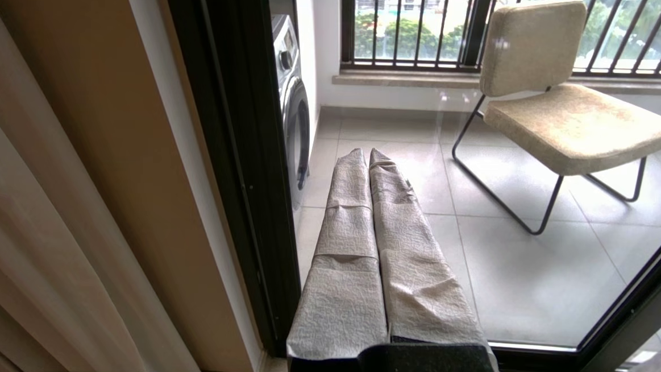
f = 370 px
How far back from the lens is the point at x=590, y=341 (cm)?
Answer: 100.9
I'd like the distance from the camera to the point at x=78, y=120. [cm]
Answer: 53.3
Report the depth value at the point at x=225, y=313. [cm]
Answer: 83.7
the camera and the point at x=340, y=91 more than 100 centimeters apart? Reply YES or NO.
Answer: YES.
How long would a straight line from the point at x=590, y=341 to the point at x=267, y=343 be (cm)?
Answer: 91.6
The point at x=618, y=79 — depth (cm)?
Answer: 207.0
